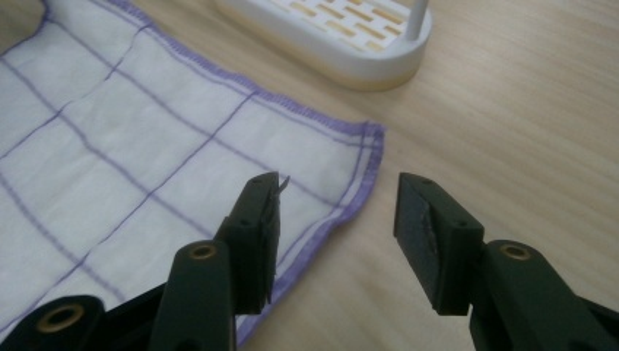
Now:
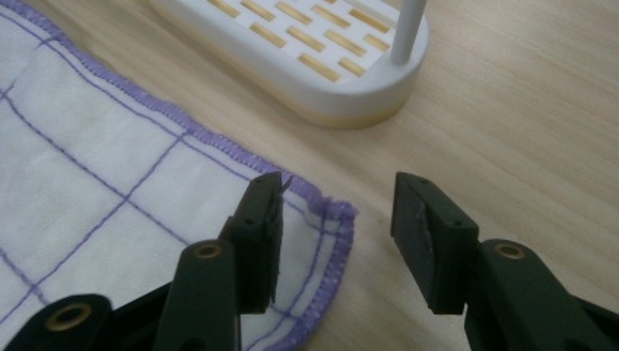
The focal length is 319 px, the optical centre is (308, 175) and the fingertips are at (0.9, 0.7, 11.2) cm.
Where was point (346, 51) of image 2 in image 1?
[371, 37]
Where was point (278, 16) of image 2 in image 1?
[319, 14]
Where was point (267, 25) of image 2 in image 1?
[311, 20]
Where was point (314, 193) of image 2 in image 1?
[353, 126]
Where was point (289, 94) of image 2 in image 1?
[330, 64]
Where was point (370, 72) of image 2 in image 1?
[388, 48]
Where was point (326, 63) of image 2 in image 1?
[356, 44]
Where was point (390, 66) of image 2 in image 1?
[404, 42]
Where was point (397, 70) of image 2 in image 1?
[410, 44]
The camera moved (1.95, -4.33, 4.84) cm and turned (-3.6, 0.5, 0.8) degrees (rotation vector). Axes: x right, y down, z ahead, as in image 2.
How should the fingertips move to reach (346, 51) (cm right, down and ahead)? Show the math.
Same point in image 1: (371, 37)
Lens distortion: small
With the camera's turn undone = (371, 37) rotated by (3.6, -0.5, -0.8) degrees = (368, 12)
Parallax in y = 12 - 51 = -39 px
Pixels from centre = 12 - 175 = -163 px
Depth = (focal length × move down - pixels from centre × move ahead) / parallax = (319 × (-4.33) - (-163) × 4.84) / (-39) = (-1381.27 - (-788.92)) / (-39) = -592.35 / (-39) = 15.2 cm
Right of the camera = (x - centre x) × depth / focal length = (346 - 308) × 15.2 / 319 = 1.8 cm
Down from the camera = (y - centre y) × depth / focal length = (51 - 175) × 15.2 / 319 = -5.9 cm
Offset = (right, down, depth) - fingertips = (1.8, -5.9, 15.2) - (0.9, 0.7, 11.2) = (0.9, -6.6, 4.0) cm
Would the fingertips close on that exact spot? no
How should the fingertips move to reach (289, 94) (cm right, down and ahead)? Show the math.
Same point in image 1: (330, 64)
Lens distortion: small
With the camera's turn undone = (330, 64) rotated by (3.6, -0.5, -0.8) degrees = (326, 41)
Parallax in y = 41 - 94 = -53 px
Pixels from centre = 41 - 175 = -134 px
Depth = (focal length × move down - pixels from centre × move ahead) / parallax = (319 × (-4.33) - (-134) × 4.84) / (-53) = (-1381.27 - (-648.56)) / (-53) = -732.71 / (-53) = 13.8 cm
Right of the camera = (x - centre x) × depth / focal length = (289 - 308) × 13.8 / 319 = -0.8 cm
Down from the camera = (y - centre y) × depth / focal length = (94 - 175) × 13.8 / 319 = -3.5 cm
Offset = (right, down, depth) - fingertips = (-0.8, -3.5, 13.8) - (0.9, 0.7, 11.2) = (-1.7, -4.2, 2.6) cm
Would the fingertips close on that exact spot? no
